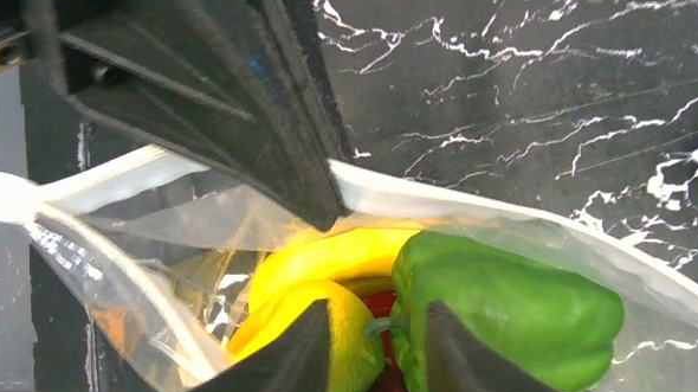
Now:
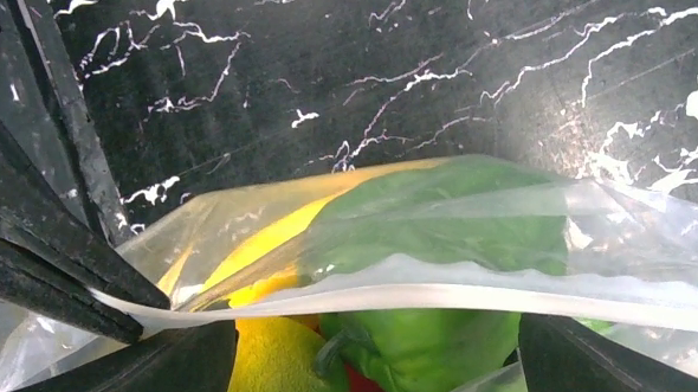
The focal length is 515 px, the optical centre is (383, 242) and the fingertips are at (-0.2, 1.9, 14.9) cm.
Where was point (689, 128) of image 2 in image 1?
[649, 202]
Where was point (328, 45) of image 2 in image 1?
[388, 107]
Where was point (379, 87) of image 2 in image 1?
[421, 141]
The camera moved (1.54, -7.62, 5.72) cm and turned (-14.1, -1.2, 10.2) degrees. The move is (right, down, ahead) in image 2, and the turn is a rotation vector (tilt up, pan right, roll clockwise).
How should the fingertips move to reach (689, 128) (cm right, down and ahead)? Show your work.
In image 1: (649, 202)
Lens distortion: small
With the camera's turn undone = (649, 202) rotated by (14.1, 1.2, -10.2) degrees = (656, 16)
Disparity in y = 16 - 128 = -112 px
Pixels from centre = 16 - 242 = -226 px
Depth = (focal length * move down - pixels from centre * move ahead) / disparity = (515 * (-7.62) - (-226) * 5.72) / (-112) = (-3924.3 - (-1292.72)) / (-112) = -2631.58 / (-112) = 23.5 cm
Right of the camera = (x - centre x) * depth / focal length = (689 - 383) * 23.5 / 515 = 14.0 cm
Down from the camera = (y - centre y) * depth / focal length = (128 - 242) * 23.5 / 515 = -5.2 cm
From the fingertips = (right, down, depth) - fingertips = (14.0, -5.2, 23.5) - (-0.2, 1.9, 14.9) = (14.2, -7.1, 8.6) cm
Between the fingers? no
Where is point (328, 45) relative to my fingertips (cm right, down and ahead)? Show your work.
In image 1: (388, 107)
Lens distortion: small
With the camera's turn undone = (388, 107) rotated by (14.1, 1.2, -10.2) degrees = (361, -40)
Disparity in y = -40 - 45 = -85 px
Pixels from centre = -40 - 242 = -282 px
Depth = (focal length * move down - pixels from centre * move ahead) / disparity = (515 * (-7.62) - (-282) * 5.72) / (-85) = (-3924.3 - (-1613.04)) / (-85) = -2311.26 / (-85) = 27.2 cm
Right of the camera = (x - centre x) * depth / focal length = (328 - 383) * 27.2 / 515 = -2.9 cm
Down from the camera = (y - centre y) * depth / focal length = (45 - 242) * 27.2 / 515 = -10.4 cm
From the fingertips = (right, down, depth) - fingertips = (-2.9, -10.4, 27.2) - (-0.2, 1.9, 14.9) = (-2.7, -12.3, 12.3) cm
Between the fingers? no
